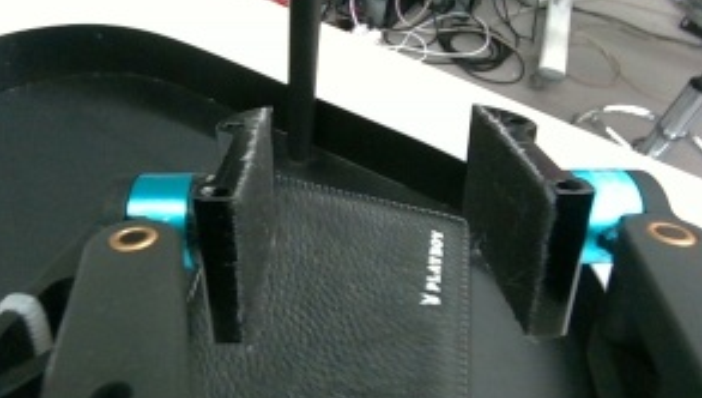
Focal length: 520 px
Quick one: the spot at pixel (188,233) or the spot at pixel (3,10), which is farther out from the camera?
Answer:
spot at pixel (3,10)
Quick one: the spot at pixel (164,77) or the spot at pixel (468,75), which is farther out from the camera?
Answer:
spot at pixel (468,75)
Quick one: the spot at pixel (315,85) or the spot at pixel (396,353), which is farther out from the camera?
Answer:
spot at pixel (315,85)
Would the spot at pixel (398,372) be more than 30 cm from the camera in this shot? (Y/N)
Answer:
N.
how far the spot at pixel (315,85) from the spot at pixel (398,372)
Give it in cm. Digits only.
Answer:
11.4
